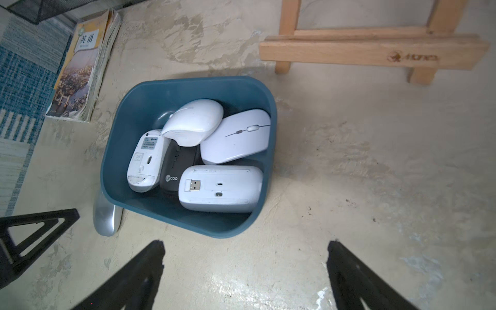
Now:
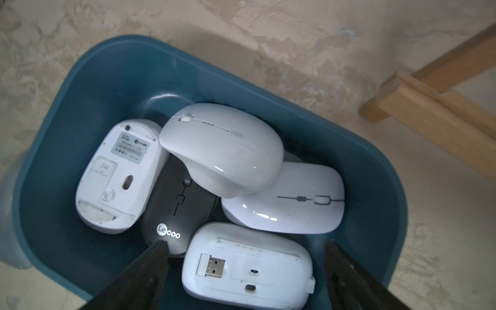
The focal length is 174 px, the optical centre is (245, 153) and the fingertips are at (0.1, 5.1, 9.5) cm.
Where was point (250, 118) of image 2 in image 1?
[199, 99]
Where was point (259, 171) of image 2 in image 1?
[205, 121]
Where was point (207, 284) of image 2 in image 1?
[191, 196]
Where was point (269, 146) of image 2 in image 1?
[209, 107]
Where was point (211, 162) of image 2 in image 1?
[178, 127]
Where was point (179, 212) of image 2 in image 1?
[175, 165]
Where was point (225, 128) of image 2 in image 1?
[185, 108]
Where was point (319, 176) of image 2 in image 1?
[249, 116]
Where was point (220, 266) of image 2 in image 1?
[198, 184]
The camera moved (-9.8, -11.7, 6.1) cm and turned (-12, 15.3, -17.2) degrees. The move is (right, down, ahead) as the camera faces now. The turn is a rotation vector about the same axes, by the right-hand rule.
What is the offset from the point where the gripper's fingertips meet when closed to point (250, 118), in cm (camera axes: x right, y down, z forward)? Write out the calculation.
Match in image 1: (199, 99)
Lens distortion: small
Corrected for the turn = (199, 99) rotated by (12, -15.3, 17.2) degrees = (166, 25)
Parallax in y = 25 − 118 = -93 px
Pixels from centre = 25 − 153 = -128 px
Depth = (focal length × move down − pixels from centre × move ahead) ÷ parallax = (174 × (-11.7) − (-128) × 6.1) ÷ (-93) = (-2035.8 − (-780.8)) ÷ (-93) = -1255 ÷ (-93) = 13.5 cm
Right of the camera ≈ 0.4 cm
Down from the camera ≈ -2.5 cm
From the fingertips = (right, down, depth) − fingertips = (0.4, -2.5, 13.5) − (0.1, 5.1, 9.5) = (0.3, -7.6, 4.0) cm
Is that point where the fingertips would close? no
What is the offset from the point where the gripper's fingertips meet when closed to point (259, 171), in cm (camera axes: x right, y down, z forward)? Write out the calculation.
Match in image 1: (205, 121)
Lens distortion: small
Corrected for the turn = (205, 121) rotated by (12, -15.3, 17.2) degrees = (167, 56)
Parallax in y = 56 − 171 = -115 px
Pixels from centre = 56 − 153 = -97 px
Depth = (focal length × move down − pixels from centre × move ahead) ÷ parallax = (174 × (-11.7) − (-97) × 6.1) ÷ (-115) = (-2035.8 − (-591.7)) ÷ (-115) = -1444.1 ÷ (-115) = 12.6 cm
Right of the camera = (x − centre x) × depth ÷ focal length = (259 − 245) × 12.6 ÷ 174 = 1.0 cm
Down from the camera = (y − centre y) × depth ÷ focal length = (171 − 153) × 12.6 ÷ 174 = 1.3 cm
From the fingertips = (right, down, depth) − fingertips = (1.0, 1.3, 12.6) − (0.1, 5.1, 9.5) = (0.9, -3.8, 3.1) cm
Is that point where the fingertips would close? no
